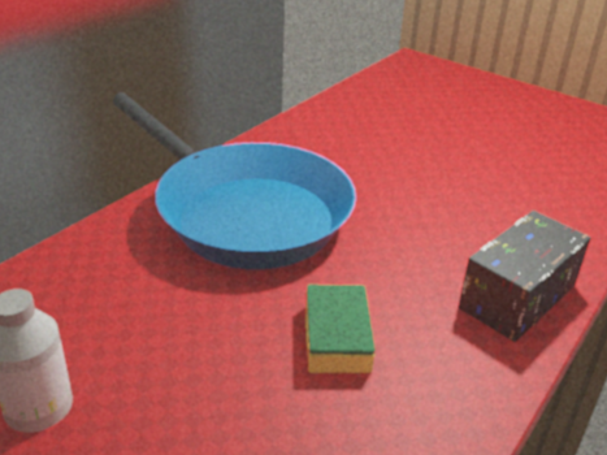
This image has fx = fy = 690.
<question>Estimate how far from the lens the pan seen at (248, 198) is. Answer in m. Number only.</question>
<answer>0.891</answer>
<question>Estimate how far from the lens the sponge seen at (338, 329) is. Answer in m. Number only.</question>
<answer>0.663</answer>
<question>Estimate how far from the lens the spot at (458, 247) is. Answer in m. Number only.</question>
<answer>0.828</answer>
<question>Estimate how far from the lens the spot at (278, 241) is. Answer in m. Number only.</question>
<answer>0.818</answer>
